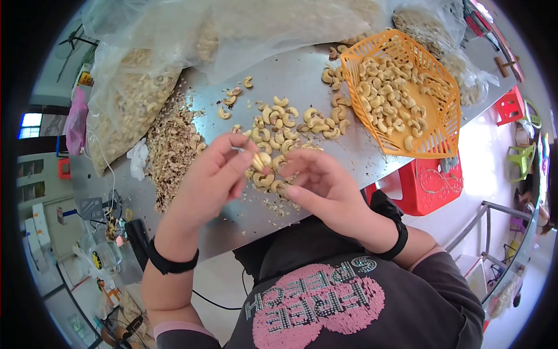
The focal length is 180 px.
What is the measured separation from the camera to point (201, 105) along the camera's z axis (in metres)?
0.286

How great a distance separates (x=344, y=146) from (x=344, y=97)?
86 millimetres

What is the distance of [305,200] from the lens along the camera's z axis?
18.8 centimetres

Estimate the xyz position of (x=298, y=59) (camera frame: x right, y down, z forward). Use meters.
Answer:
(0.016, -0.227, 0.266)

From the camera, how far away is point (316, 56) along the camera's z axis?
0.265 meters

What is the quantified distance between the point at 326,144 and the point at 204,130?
219 mm

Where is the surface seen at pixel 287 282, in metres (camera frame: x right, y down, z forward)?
(-0.003, 0.140, 0.229)

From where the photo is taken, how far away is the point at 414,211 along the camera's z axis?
0.507 meters

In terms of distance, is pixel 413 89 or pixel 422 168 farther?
pixel 422 168

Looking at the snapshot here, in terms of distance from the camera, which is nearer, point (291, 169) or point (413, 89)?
point (291, 169)

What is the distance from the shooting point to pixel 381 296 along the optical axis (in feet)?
0.507

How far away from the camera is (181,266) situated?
0.176 meters

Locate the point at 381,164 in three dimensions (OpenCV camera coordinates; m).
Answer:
(0.158, -0.034, 0.278)

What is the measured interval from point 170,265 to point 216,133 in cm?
22.8

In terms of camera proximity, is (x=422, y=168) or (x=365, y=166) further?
(x=422, y=168)

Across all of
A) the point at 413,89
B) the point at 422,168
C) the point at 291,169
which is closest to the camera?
the point at 291,169

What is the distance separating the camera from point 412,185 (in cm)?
49.5

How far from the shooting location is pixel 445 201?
0.477 meters

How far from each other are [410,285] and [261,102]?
34.9cm

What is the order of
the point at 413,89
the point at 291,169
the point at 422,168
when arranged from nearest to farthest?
the point at 291,169, the point at 413,89, the point at 422,168

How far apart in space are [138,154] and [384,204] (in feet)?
1.656

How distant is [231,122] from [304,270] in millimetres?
271

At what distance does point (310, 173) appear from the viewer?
0.231m
